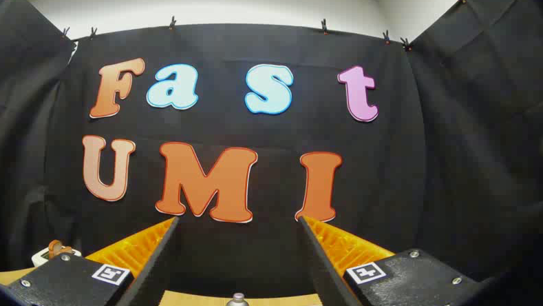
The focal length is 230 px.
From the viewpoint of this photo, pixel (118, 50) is 0.822 meters away.
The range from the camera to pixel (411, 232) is 0.759 meters.
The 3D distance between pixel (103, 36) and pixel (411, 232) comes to 1.903 meters.
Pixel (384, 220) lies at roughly 0.768 meters from the camera.
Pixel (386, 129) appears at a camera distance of 0.830 meters.
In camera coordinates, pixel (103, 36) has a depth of 0.831 meters.
